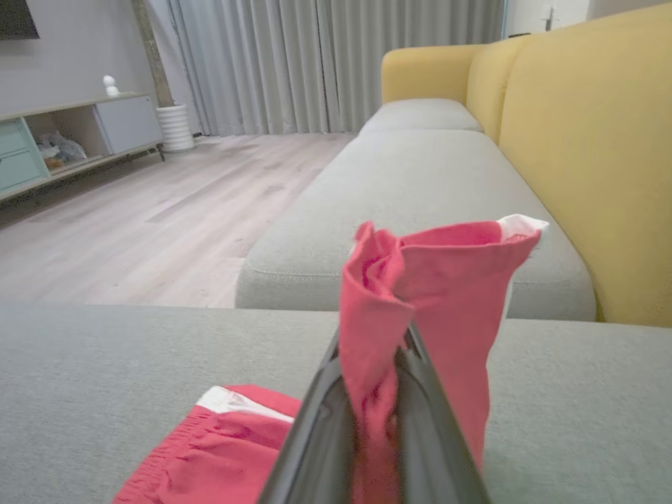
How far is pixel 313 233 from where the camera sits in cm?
58.7

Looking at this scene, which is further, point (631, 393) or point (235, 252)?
point (235, 252)

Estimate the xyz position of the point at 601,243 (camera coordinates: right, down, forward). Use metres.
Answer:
(0.396, -0.014, 0.475)

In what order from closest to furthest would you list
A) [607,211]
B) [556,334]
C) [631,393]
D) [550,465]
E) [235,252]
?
[550,465] → [631,393] → [556,334] → [607,211] → [235,252]

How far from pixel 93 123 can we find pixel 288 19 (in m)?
1.86

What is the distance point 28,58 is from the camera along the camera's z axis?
2281mm

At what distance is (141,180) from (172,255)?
1.31 meters

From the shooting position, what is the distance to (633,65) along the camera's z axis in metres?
0.45

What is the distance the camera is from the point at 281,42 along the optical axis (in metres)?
3.31

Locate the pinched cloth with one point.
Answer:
(428, 280)

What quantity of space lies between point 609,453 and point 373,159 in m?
0.85

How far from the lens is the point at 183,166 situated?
271.8 cm

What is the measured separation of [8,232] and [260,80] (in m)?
2.45

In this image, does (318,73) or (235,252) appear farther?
(318,73)

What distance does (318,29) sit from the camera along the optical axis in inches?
125.78

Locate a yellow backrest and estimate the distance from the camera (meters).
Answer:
(659, 176), 0.370 meters

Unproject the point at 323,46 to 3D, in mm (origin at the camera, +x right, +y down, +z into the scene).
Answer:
(-107, -1832, 3244)

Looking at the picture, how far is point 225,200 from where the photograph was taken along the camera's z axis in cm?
193.0

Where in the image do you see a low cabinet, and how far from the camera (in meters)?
[9, 154], 1.874 meters

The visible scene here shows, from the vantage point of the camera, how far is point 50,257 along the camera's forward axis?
1497mm
